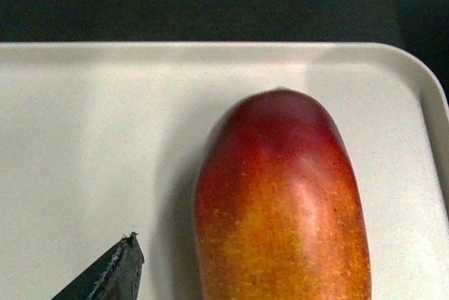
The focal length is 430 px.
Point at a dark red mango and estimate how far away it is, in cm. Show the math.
Pixel: (283, 243)
Opposite edges: (196, 252), (365, 235)
Span in the image = sqrt((365 - 196)^2 + (252 - 235)^2) = 170 px
Physical span ≈ 5.5 cm
Depth = focal length * physical span / span in the image = 430 * 5.5 / 170 = 13.9 cm
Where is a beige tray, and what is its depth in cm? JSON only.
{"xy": [29, 155], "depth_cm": 19.6}
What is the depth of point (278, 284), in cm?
12.5
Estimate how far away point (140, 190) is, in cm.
19.2
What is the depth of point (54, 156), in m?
0.20
